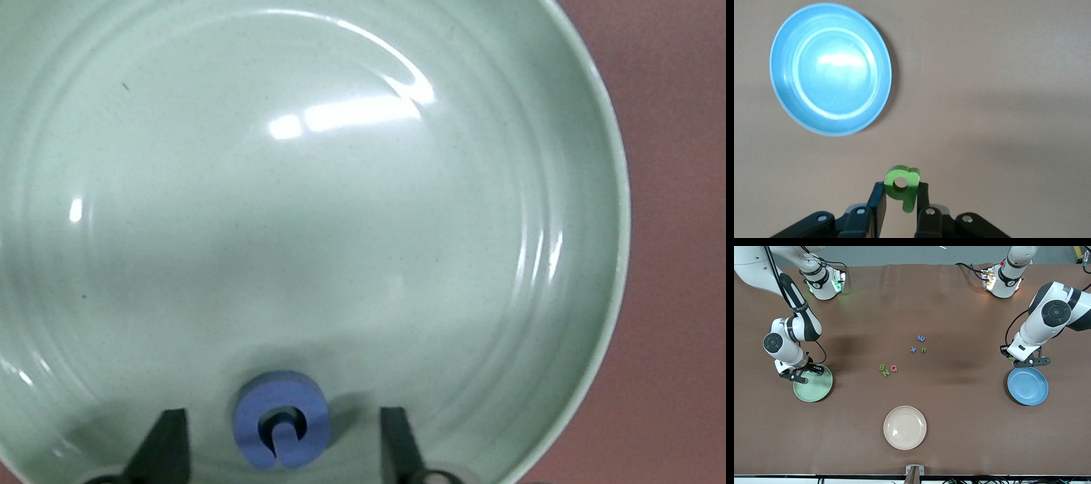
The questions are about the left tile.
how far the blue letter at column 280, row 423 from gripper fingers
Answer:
0.004 m.
